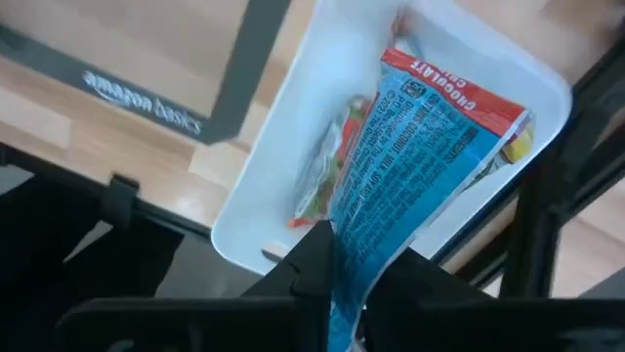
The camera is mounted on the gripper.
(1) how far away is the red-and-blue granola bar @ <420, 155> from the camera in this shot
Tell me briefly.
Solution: Roughly 72 millimeters.
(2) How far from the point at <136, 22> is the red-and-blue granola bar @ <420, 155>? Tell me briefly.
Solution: Around 235 millimeters.
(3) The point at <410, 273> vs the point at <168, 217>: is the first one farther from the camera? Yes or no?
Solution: No.
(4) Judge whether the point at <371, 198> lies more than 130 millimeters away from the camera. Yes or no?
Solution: No.
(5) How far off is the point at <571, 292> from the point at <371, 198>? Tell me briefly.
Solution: 394 millimeters
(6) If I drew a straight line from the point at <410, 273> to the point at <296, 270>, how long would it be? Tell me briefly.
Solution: About 25 millimeters.
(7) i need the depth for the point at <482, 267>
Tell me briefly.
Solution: Close to 311 millimeters.
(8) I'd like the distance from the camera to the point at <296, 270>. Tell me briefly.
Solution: Roughly 69 millimeters from the viewpoint.
